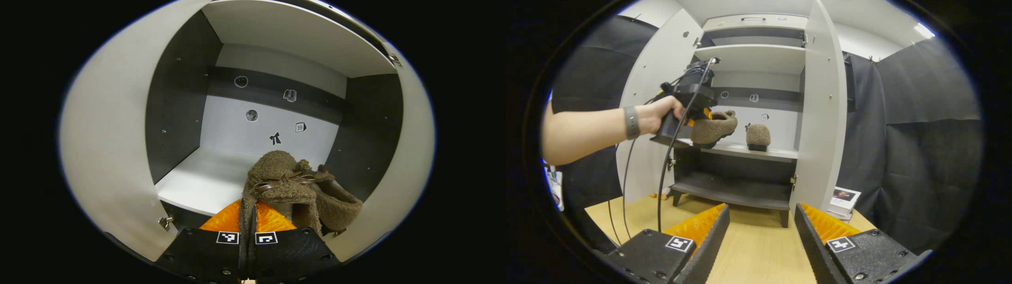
Input: Estimate the distance between the camera and the point at (843, 88).
Output: ~7.5 inches
Input: The shelf near (738, 148) — depth?
Output: ~17.8 inches
Input: Compute the depth of the point at (756, 189) in camera coordinates.
Output: ~22.0 inches
Input: Determine whether the point at (745, 49) is positioned at a distance of less than 40 inches from the camera.
Output: yes
Input: Tell me how far into the scene the point at (807, 94) sits, measured from the camera.
Output: ~15.6 inches
Input: Tell me which of the point at (825, 89) and the point at (645, 215) is more distant from the lens.
Output: the point at (645, 215)
Input: what is distance of the point at (696, 160) to the camera
Output: ~28.2 inches
